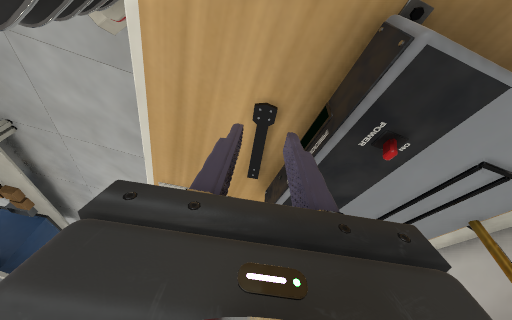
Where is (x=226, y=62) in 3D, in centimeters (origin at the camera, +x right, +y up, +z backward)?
(-3.3, 10.9, -21.2)

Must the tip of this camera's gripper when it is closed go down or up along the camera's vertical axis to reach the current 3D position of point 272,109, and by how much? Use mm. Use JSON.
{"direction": "up", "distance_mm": 41}

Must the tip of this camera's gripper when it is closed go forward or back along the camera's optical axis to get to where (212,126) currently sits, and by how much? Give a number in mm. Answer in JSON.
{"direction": "forward", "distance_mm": 72}

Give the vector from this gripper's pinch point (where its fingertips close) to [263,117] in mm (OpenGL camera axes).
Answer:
(1, 33, -46)

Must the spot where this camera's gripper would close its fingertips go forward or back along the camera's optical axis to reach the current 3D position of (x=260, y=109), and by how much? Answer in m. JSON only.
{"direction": "forward", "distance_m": 0.038}

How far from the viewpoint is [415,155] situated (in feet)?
0.64

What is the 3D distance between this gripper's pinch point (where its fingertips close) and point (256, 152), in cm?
9.5

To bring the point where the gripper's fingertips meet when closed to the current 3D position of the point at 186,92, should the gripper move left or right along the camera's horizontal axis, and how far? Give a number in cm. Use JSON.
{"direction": "left", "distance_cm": 9.7}

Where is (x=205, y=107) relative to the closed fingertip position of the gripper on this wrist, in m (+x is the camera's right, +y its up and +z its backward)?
(-0.077, 0.047, -0.050)

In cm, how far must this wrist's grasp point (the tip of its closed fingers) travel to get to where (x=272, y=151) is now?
9.9

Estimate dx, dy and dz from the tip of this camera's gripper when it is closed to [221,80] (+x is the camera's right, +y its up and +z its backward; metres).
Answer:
(-0.050, 0.072, -0.021)

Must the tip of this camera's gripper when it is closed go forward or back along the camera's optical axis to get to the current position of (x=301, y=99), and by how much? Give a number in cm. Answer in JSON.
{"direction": "forward", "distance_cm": 2.9}

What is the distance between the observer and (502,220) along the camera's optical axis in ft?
1.27

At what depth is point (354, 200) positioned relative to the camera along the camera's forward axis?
0.26 m

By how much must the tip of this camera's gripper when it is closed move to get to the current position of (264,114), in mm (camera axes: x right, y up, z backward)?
(3, 36, -43)

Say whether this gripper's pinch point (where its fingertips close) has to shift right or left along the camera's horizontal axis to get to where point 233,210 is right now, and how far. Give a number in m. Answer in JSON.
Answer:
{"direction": "left", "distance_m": 0.017}

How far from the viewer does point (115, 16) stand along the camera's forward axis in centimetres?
68.8

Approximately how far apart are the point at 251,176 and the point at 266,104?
14.7cm

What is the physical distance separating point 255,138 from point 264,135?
1.5 centimetres
